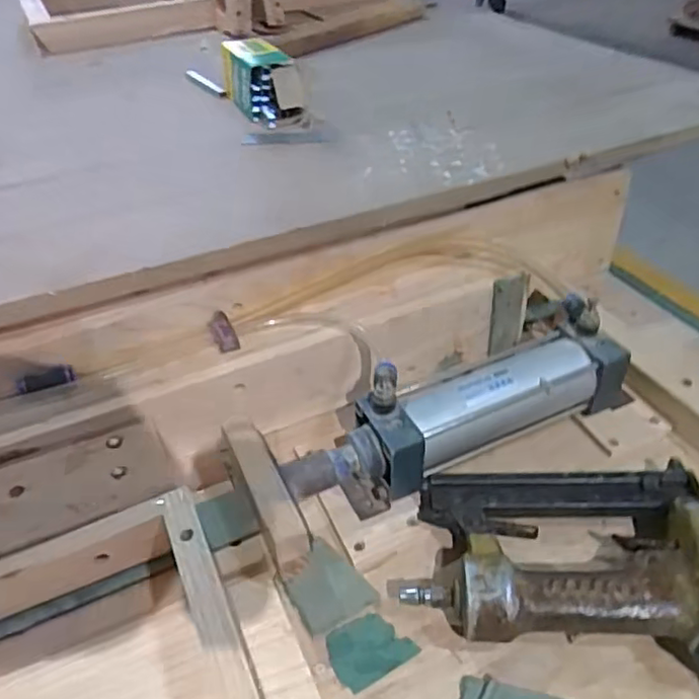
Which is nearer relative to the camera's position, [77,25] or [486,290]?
[486,290]

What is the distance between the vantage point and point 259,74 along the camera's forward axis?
696 mm

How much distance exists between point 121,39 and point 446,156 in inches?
25.88

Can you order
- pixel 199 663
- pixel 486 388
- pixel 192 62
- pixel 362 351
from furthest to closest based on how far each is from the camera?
pixel 192 62
pixel 362 351
pixel 486 388
pixel 199 663

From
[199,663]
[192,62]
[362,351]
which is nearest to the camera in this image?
[199,663]

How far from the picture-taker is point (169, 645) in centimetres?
39.4

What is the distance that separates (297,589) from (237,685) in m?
0.116

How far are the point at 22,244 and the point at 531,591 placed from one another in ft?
1.537

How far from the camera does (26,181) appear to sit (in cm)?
61.8

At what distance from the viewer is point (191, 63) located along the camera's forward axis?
92.3cm

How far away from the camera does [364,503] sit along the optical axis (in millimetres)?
476

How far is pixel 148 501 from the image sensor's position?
0.416 metres

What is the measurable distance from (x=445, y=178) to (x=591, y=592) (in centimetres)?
36.3

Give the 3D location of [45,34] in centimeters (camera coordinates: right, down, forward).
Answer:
(-47.2, -48.7, 97.1)

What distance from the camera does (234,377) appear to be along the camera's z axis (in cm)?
49.6

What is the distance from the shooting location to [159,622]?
15.95 inches

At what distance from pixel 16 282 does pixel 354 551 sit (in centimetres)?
32.1

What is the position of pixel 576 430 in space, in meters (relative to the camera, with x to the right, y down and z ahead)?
(0.191, 0.067, 0.525)

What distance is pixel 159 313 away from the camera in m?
0.500

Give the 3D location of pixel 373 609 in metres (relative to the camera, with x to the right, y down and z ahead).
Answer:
(0.016, 0.175, 0.422)

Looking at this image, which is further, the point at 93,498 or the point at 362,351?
the point at 362,351

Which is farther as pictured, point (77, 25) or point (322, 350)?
point (77, 25)

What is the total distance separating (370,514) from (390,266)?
224 millimetres
